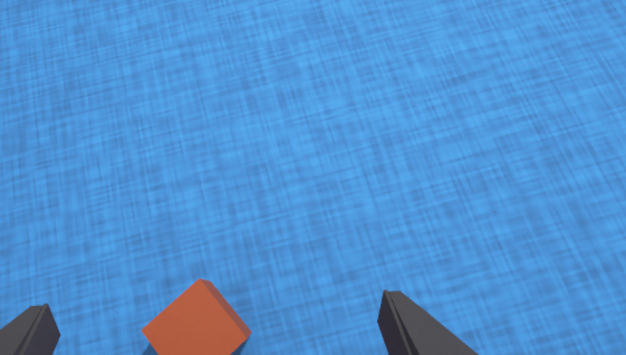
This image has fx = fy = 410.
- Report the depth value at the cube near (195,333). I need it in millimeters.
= 167
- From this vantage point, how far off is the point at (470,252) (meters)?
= 0.219
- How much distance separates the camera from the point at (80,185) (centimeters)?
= 21.0
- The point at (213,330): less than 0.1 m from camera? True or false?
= false
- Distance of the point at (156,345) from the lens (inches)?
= 6.4
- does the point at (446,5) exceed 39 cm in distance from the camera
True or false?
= false
